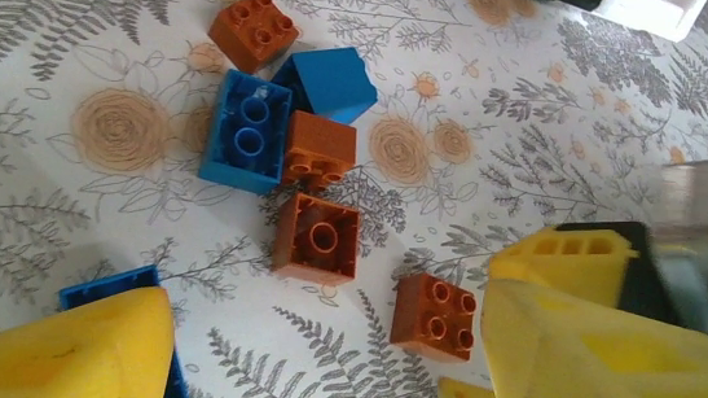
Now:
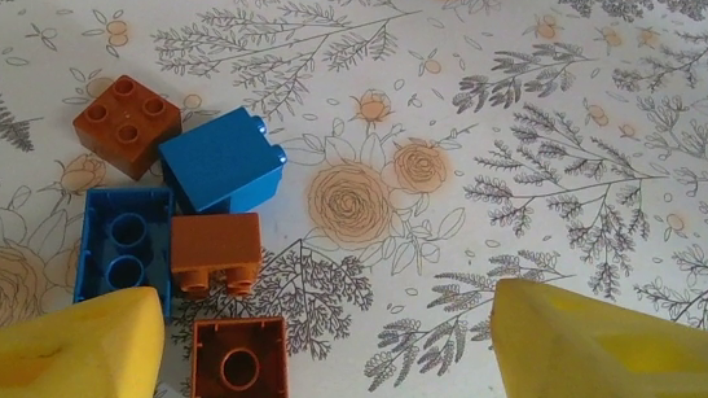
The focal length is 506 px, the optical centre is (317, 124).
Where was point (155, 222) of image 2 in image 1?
[274, 112]
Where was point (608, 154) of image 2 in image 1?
[580, 181]
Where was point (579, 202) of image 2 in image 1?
[554, 207]
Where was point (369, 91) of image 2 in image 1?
[425, 73]
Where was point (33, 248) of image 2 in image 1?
[161, 102]
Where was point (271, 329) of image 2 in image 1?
[349, 217]
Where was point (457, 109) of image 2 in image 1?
[484, 110]
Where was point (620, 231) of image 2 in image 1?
hidden
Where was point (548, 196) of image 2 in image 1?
[534, 195]
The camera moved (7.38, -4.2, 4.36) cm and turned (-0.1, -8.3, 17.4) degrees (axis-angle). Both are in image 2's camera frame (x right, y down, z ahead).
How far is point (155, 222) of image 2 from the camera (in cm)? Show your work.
In image 1: (274, 112)
Lens distortion: small
Without the rotation = (274, 112) rotated by (0.1, 8.3, -17.4) degrees = (345, 113)
Parallax in x = 345 − 155 = 190 px
Pixels from centre = 345 − 317 = 28 px
Depth = (focal length × move right − pixels from centre × move ahead) / parallax = (506 × 7.38 − 28 × 4.36) / 190 = (3734.28 − 122.08) / 190 = 3612.2 / 190 = 19.0 cm
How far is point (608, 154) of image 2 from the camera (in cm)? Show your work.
In image 1: (580, 181)
Lens distortion: small
Without the rotation = (580, 181) rotated by (0.1, 8.3, -17.4) degrees = (686, 85)
Parallax in x = 686 − 608 = 78 px
Pixels from centre = 686 − 317 = 369 px
Depth = (focal length × move right − pixels from centre × move ahead) / parallax = (506 × 7.38 − 369 × 4.36) / 78 = (3734.28 − 1608.84) / 78 = 2125.44 / 78 = 27.2 cm
